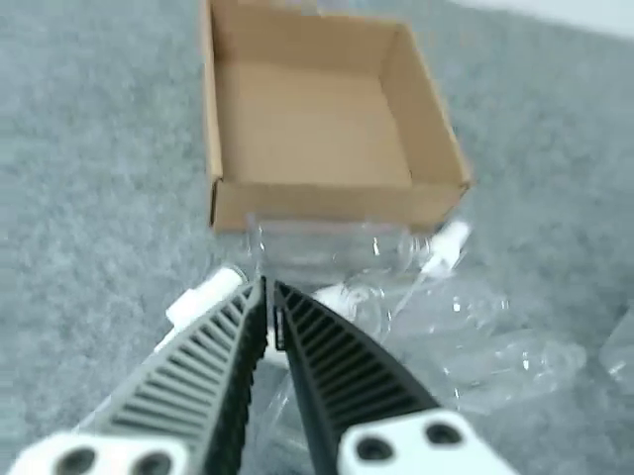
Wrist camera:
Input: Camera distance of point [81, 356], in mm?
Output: roughly 225 millimetres
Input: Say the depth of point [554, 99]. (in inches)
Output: roughly 18.4 inches
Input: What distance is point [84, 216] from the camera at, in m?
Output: roughly 0.268 metres
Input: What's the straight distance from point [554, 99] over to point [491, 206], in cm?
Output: roughly 19.5 centimetres
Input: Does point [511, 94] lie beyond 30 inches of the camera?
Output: no
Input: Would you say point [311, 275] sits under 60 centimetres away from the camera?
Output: yes
